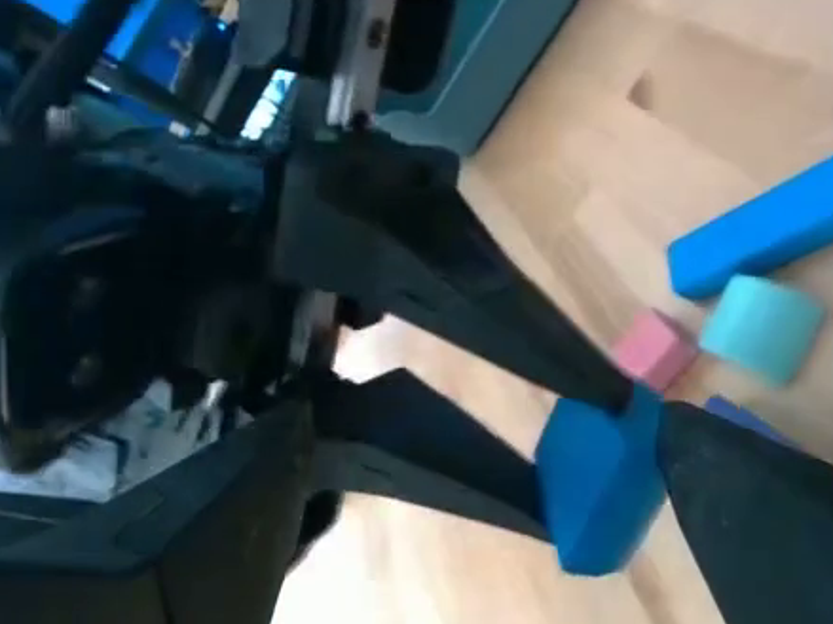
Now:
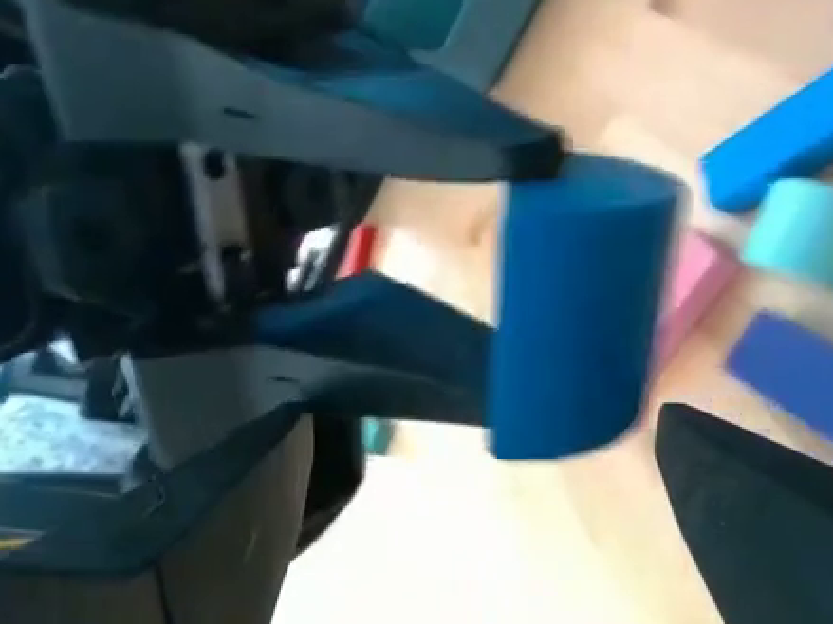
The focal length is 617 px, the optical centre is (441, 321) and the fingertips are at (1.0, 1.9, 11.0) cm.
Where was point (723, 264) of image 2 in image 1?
[683, 347]
